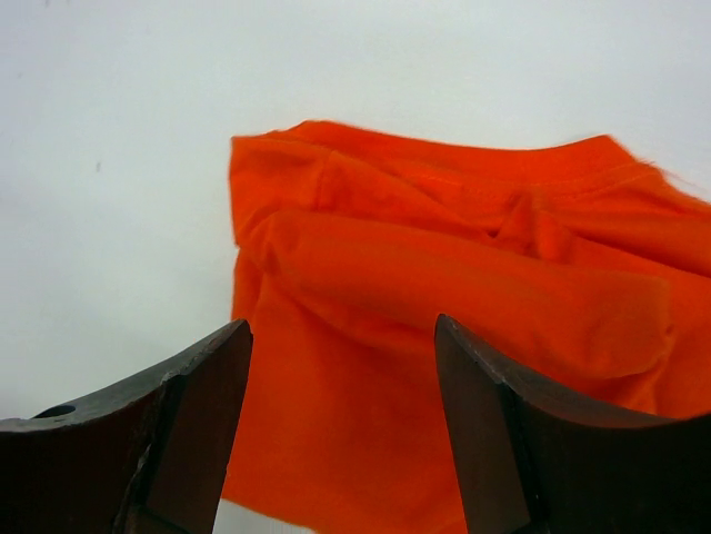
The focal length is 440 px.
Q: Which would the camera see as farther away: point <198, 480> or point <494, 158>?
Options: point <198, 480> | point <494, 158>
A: point <494, 158>
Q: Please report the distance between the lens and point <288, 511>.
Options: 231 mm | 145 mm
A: 231 mm
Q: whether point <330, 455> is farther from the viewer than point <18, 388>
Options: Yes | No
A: No
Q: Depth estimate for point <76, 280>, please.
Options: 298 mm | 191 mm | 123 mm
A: 298 mm
